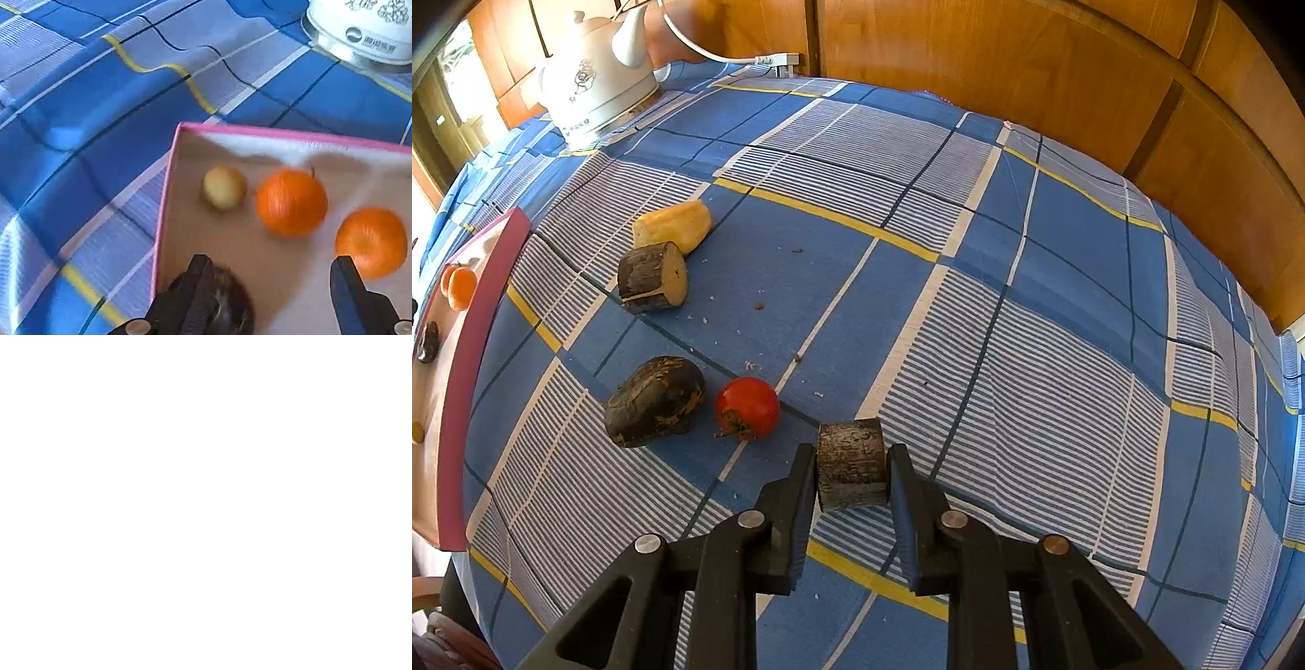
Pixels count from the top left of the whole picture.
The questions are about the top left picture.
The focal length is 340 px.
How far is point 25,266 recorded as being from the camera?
0.158 m

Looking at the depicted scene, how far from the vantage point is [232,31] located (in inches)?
12.59

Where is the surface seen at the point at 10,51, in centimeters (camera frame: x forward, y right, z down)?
(30.3, -21.6, -12.2)

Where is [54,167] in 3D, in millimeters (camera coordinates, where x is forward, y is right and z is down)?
(188, -92, 0)

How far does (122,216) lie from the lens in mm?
195

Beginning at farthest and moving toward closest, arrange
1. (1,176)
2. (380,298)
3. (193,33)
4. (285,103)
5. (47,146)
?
(193,33), (285,103), (47,146), (1,176), (380,298)

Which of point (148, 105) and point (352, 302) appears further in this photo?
point (148, 105)

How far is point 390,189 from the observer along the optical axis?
0.704ft

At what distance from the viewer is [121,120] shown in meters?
0.214

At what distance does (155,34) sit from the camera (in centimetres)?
30.8

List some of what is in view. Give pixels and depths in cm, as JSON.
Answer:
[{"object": "small pale fruit", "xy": [224, 188], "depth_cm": 18.4}, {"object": "dark fruit", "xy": [230, 320], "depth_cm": 13.6}]

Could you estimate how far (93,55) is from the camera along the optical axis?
0.896 ft

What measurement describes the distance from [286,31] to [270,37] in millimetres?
30

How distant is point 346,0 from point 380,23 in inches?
1.67

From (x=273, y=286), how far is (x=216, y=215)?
2.05 inches

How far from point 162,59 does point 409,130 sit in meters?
0.235

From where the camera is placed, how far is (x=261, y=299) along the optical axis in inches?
6.50

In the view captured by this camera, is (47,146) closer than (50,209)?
No
